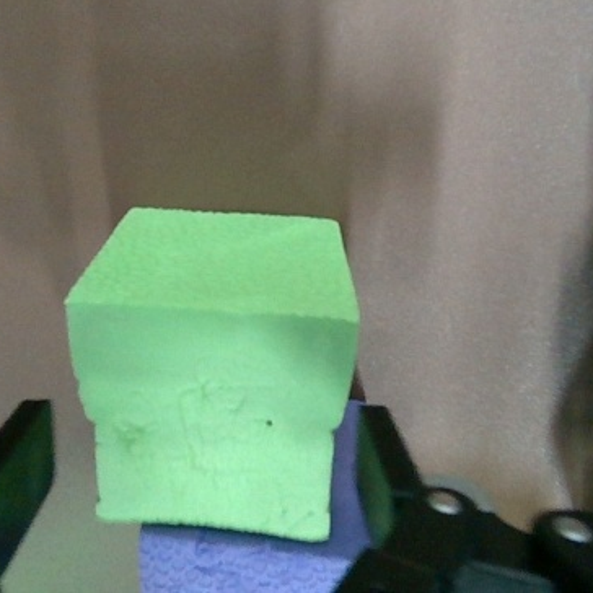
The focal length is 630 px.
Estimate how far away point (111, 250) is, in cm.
15.7
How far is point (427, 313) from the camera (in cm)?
18.5
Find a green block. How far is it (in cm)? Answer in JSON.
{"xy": [212, 320], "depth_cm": 12.8}
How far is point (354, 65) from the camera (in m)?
0.166
